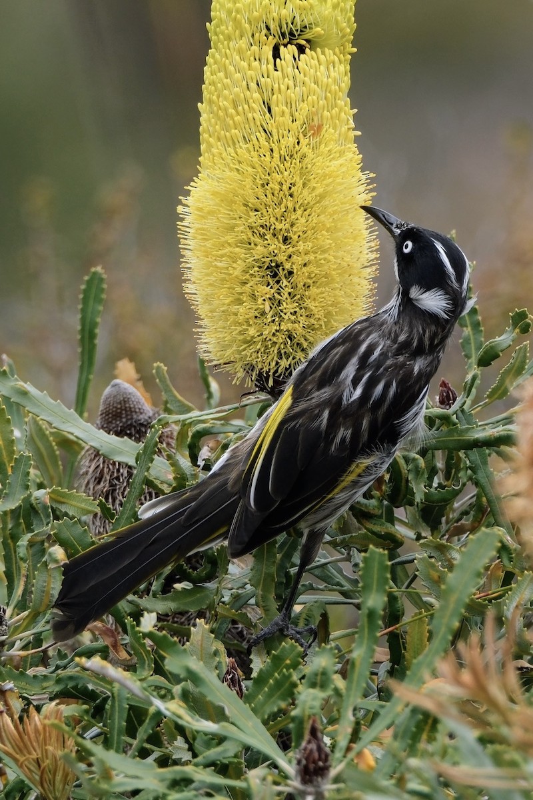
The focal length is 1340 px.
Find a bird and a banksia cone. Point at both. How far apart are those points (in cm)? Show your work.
Bird: at (297, 443), depth ~ 43.1 cm
Banksia cone: at (110, 471), depth ~ 44.0 cm
Difference in the image plane ~ 6.2 cm
Depth difference = 44.0 - 43.1 = 0.9 cm
Straight-line distance = sqrt(difference in the image plane**2 + depth difference**2) = sqrt(6.2**2 + 0.9**2) = 6.3 cm
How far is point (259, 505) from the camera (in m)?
0.41
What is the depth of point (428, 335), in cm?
46.0
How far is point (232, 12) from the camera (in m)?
0.39
